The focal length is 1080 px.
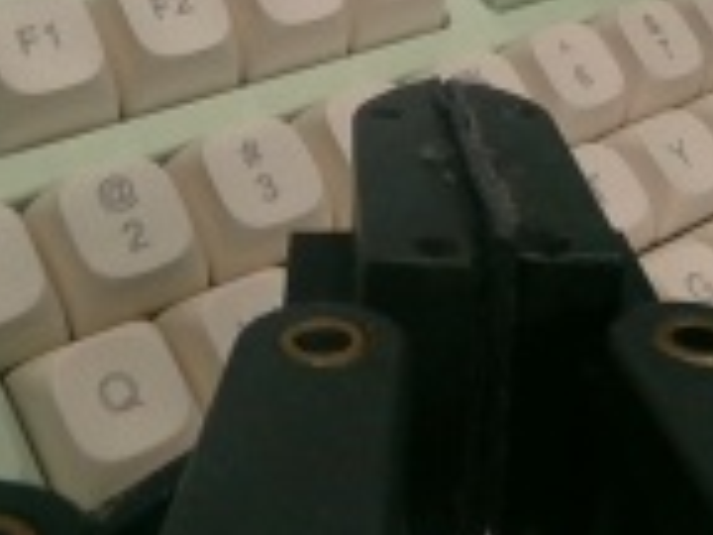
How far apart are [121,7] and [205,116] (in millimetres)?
18

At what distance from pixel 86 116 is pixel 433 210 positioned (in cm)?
7.6

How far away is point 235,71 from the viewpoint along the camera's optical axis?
14.8 centimetres

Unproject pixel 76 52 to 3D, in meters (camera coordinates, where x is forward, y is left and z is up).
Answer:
(0.134, 0.036, 0.027)

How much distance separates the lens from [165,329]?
0.126 meters

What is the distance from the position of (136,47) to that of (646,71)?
8.0 centimetres

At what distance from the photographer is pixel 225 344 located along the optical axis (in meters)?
0.125

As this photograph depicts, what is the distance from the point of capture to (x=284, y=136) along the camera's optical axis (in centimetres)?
13.9

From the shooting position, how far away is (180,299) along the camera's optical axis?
0.425ft

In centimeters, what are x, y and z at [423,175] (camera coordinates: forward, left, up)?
(7.8, -0.5, 0.7)

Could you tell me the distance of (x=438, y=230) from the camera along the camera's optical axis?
0.071m

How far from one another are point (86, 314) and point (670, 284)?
0.261ft

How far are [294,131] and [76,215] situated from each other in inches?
1.30

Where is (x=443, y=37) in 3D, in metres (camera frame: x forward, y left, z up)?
(0.167, -0.014, 0.036)

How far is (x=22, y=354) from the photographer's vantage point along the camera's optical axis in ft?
0.391

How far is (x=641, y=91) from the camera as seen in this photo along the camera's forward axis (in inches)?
6.67

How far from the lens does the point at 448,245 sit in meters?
0.070

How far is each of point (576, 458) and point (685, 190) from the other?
0.098m
